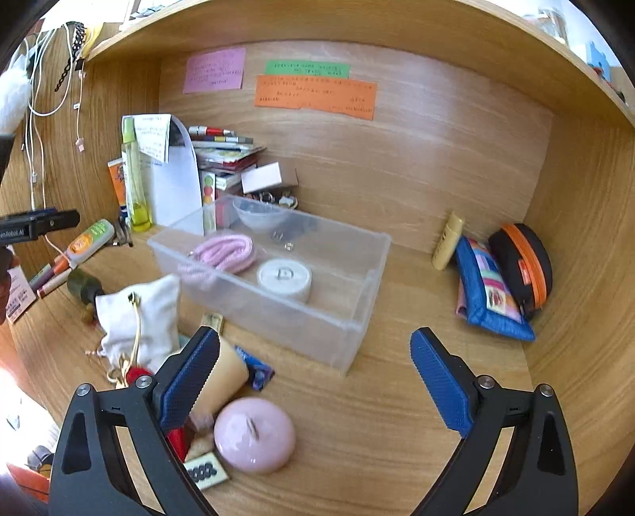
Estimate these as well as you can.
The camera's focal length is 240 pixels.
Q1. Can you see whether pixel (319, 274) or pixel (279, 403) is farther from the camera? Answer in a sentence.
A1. Pixel (319, 274), it's more distant.

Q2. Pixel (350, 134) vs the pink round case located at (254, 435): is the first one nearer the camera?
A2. no

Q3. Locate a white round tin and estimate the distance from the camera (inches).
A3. (284, 278), 10.9 in

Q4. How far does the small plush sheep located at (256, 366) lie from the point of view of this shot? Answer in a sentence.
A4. This photo doesn't show any small plush sheep.

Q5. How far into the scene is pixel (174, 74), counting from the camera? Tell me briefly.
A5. Looks like 13.1 in.

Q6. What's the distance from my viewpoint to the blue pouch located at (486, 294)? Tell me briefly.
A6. About 9.6 in.

